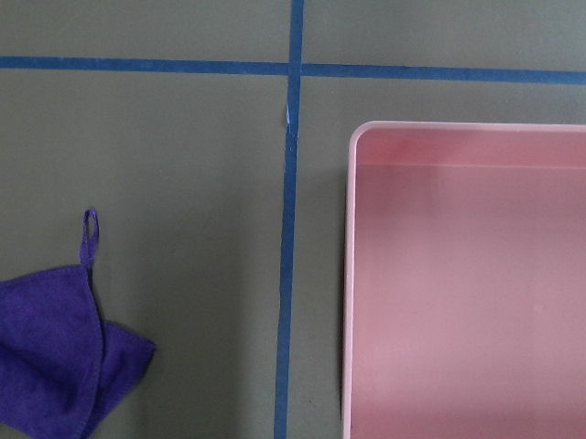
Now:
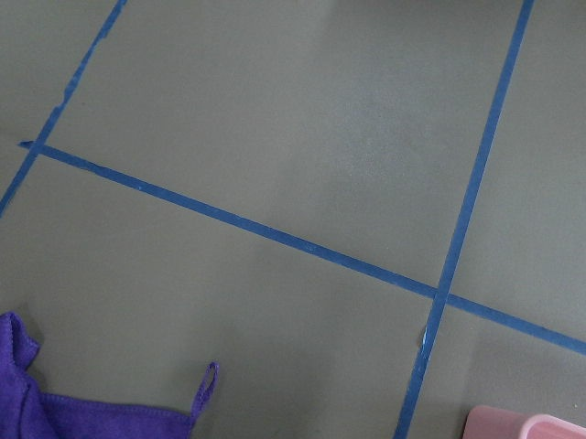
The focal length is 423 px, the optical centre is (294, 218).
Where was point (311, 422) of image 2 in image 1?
[201, 231]
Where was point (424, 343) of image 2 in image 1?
[289, 122]
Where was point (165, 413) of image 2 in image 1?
[60, 271]
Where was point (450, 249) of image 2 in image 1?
[291, 16]
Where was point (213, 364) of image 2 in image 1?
[89, 211]
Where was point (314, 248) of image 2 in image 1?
[151, 63]
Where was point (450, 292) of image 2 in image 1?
[302, 62]
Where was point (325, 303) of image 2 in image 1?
[179, 116]
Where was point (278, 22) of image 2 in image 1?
out of view
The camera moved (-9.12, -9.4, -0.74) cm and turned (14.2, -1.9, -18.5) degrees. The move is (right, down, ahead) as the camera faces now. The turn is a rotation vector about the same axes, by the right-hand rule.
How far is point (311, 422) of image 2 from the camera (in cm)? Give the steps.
Match in image 1: (201, 231)
Lens distortion: small
Corrected for the turn = (201, 231) rotated by (-14.2, 1.9, 18.5) degrees = (196, 307)
Shift in x = 196 - 311 = -115 px
Pixels from centre = 196 - 294 = -98 px
Depth = (focal length × move right - pixels from centre × move ahead) / shift = (423 × (-9.12) - (-98) × (-0.74)) / (-115) = (-3857.76 - 72.52) / (-115) = -3930.28 / (-115) = 34.2 cm
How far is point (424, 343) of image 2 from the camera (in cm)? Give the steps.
Match in image 1: (289, 122)
Lens distortion: small
Corrected for the turn = (289, 122) rotated by (-14.2, 1.9, 18.5) degrees = (316, 232)
Shift in y = 232 - 343 = -111 px
Pixels from centre = 232 - 218 = 14 px
Depth = (focal length × move down - pixels from centre × move ahead) / shift = (423 × (-9.4) - 14 × (-0.74)) / (-111) = (-3976.2 - (-10.36)) / (-111) = -3965.84 / (-111) = 35.7 cm
